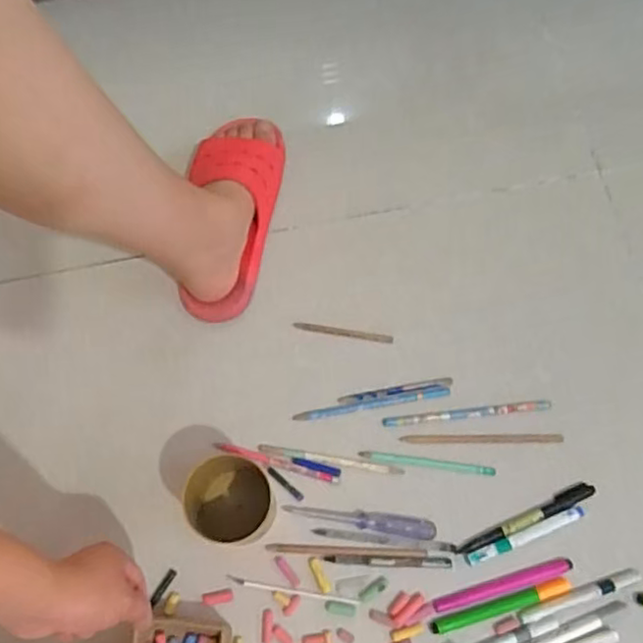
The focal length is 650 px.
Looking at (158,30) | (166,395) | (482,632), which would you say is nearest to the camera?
(482,632)

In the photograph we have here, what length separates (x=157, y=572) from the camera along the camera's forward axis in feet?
2.020

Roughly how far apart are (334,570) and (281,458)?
0.122m

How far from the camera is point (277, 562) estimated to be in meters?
0.624

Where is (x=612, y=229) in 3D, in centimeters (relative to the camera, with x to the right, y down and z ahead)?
(33.4, -10.5, 76.7)

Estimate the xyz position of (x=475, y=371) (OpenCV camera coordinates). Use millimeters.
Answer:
(164, 54, 698)

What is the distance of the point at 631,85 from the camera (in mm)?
924

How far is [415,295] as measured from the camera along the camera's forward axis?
28.63 inches

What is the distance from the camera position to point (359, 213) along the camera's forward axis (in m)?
0.764

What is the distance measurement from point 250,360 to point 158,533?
20.1 centimetres

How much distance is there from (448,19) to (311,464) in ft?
2.005

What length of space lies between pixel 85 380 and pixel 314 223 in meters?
0.309

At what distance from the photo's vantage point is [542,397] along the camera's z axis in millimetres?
690

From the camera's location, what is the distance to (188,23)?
84.6 cm

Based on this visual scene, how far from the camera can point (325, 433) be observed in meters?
0.669

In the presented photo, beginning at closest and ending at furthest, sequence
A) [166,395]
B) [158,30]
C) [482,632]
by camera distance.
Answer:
[482,632] → [166,395] → [158,30]

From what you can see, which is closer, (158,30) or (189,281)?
(189,281)

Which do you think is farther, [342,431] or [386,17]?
[386,17]

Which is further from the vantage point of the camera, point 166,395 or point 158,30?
point 158,30

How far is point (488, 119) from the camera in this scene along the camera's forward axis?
0.827 metres

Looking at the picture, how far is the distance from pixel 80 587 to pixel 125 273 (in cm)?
37.6

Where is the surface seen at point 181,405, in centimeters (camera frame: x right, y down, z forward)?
(-14.9, 9.0, 68.6)

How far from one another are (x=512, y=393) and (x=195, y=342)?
0.344 m
